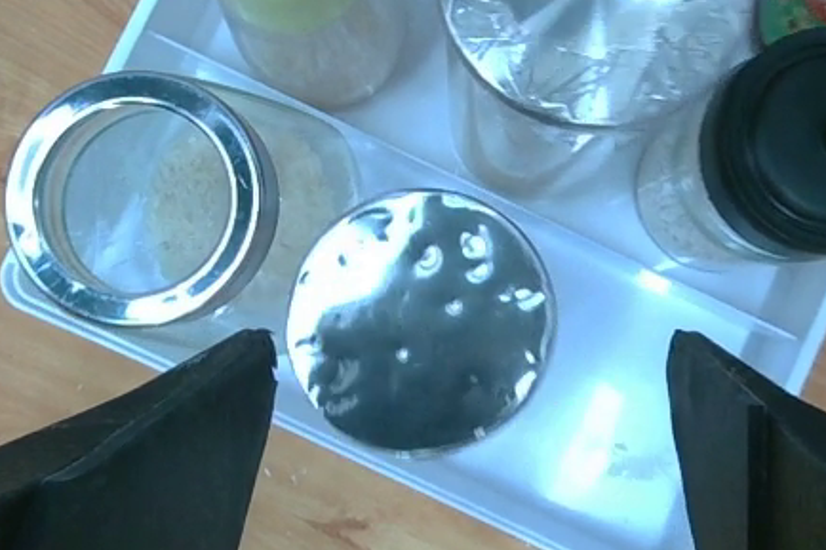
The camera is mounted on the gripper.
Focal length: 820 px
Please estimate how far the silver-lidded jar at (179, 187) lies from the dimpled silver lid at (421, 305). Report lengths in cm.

9.0 centimetres

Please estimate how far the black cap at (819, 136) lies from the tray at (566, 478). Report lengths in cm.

16.8 centimetres

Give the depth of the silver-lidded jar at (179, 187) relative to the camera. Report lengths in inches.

8.6 inches

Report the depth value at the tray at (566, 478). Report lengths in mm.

319 millimetres

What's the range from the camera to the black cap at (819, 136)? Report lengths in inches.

8.6 inches

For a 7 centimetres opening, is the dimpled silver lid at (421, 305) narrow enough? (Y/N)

Y

